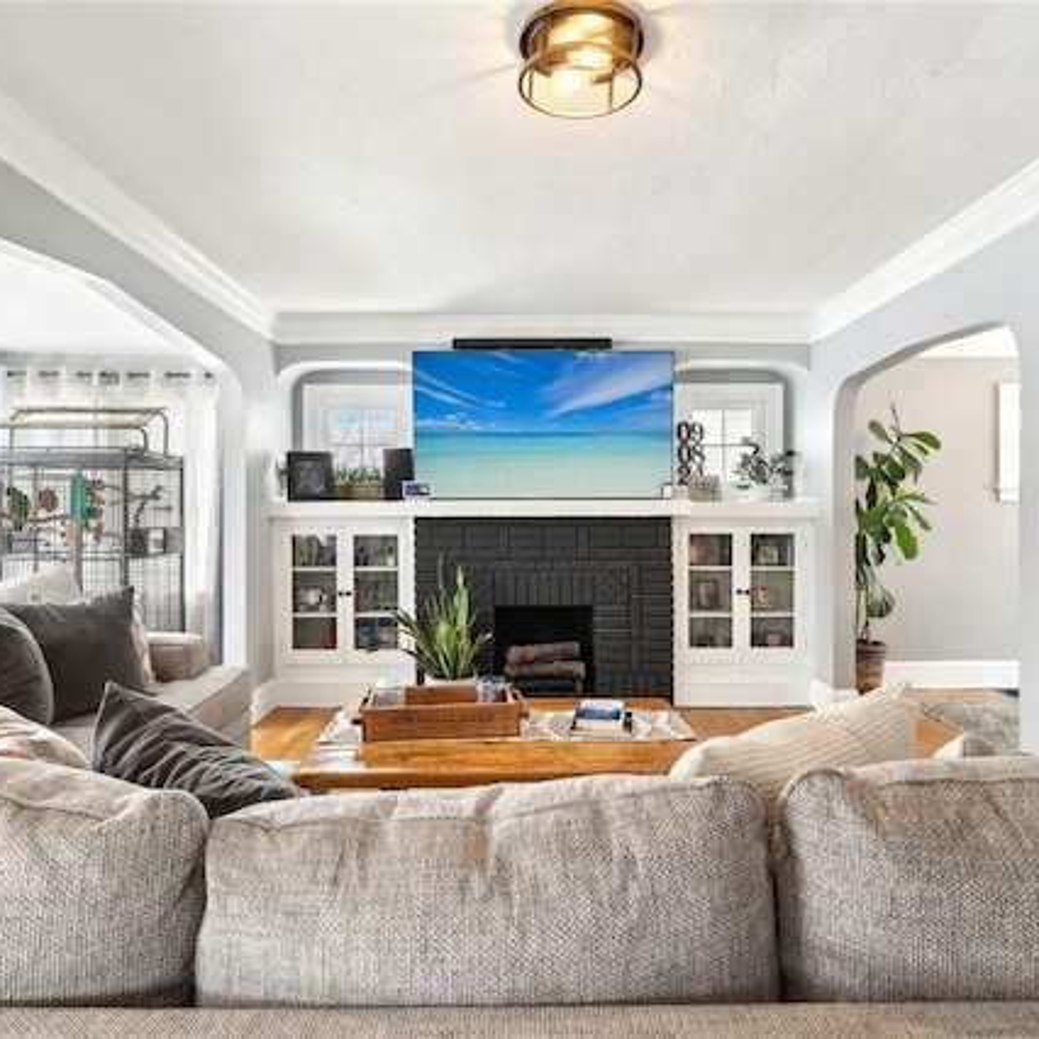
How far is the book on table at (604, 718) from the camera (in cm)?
256.4
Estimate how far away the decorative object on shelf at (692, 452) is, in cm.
484.4
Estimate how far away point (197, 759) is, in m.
1.051
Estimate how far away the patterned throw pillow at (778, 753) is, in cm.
106.1
